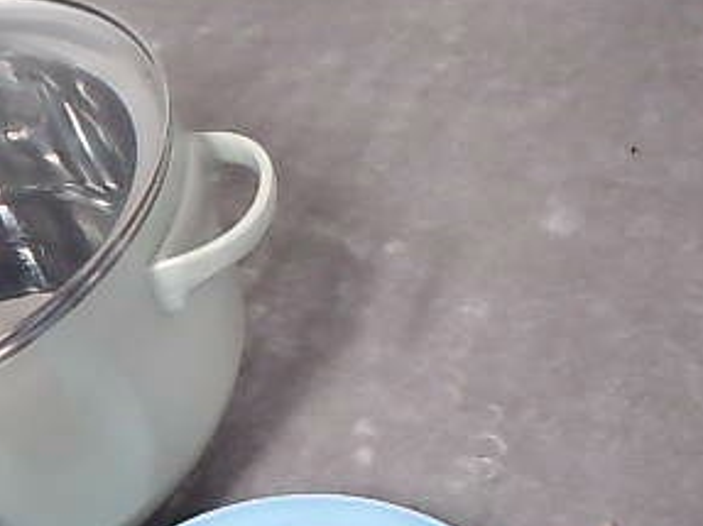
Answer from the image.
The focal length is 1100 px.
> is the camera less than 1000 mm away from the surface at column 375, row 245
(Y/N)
Y.
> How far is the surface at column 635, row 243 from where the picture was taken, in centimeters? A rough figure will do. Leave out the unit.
51
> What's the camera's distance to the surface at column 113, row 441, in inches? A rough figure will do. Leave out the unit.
15
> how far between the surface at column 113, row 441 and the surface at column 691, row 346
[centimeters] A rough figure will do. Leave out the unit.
24
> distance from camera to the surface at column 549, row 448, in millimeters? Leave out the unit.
438
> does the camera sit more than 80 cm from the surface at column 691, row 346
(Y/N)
N.
